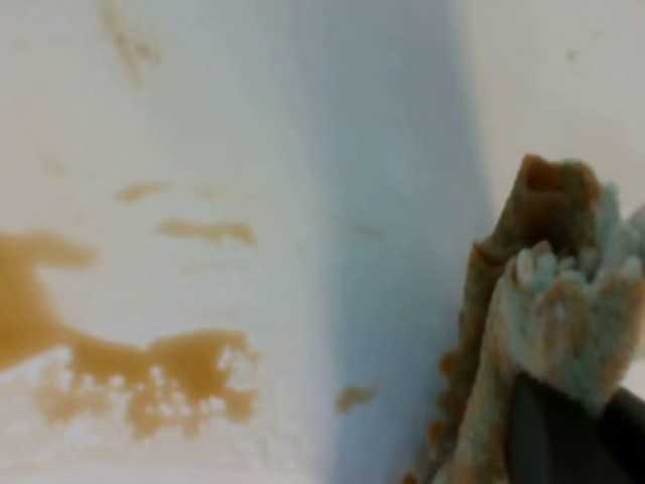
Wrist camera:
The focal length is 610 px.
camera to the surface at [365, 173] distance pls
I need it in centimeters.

16.9 cm

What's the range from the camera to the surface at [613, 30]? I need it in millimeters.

188 mm

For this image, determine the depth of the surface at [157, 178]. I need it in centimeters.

15.1 cm

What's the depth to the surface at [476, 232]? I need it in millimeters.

183 mm

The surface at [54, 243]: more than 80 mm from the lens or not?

Yep

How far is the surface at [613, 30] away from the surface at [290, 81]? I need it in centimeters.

10.5 cm

